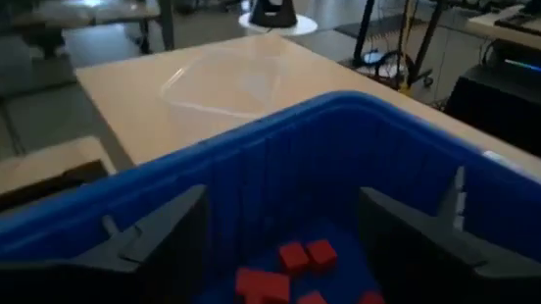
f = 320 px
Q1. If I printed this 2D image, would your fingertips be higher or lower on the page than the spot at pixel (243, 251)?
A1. higher

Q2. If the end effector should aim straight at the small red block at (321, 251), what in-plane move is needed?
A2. right by 7.7 cm, then down by 21.0 cm

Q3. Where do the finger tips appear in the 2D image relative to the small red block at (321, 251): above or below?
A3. above

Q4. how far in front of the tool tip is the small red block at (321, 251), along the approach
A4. around 22.9 cm

